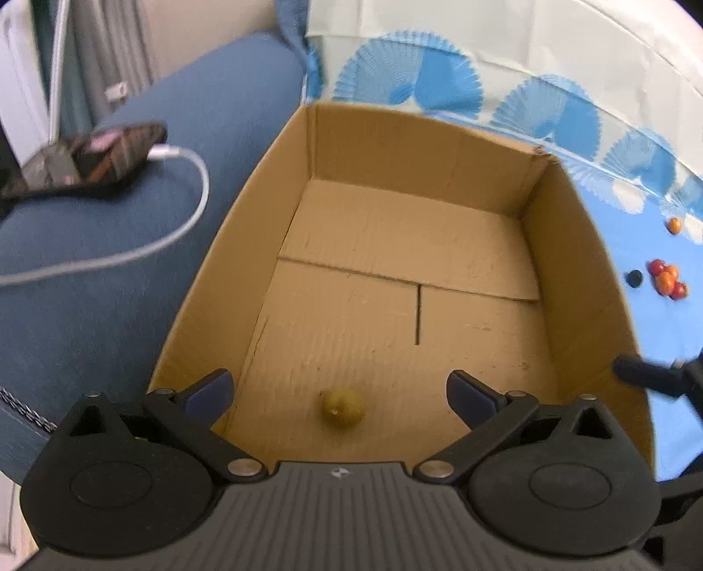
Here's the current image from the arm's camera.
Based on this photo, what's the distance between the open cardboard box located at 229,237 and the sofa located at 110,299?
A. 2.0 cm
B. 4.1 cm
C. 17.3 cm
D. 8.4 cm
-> D. 8.4 cm
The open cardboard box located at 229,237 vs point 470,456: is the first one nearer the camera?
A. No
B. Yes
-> A. No
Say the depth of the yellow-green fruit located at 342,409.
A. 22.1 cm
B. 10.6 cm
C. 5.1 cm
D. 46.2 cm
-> A. 22.1 cm
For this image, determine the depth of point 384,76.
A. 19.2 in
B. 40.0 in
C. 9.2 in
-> A. 19.2 in
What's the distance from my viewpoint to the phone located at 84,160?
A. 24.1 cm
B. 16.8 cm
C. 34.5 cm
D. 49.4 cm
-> B. 16.8 cm
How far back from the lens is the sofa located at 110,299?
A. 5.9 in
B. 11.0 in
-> A. 5.9 in
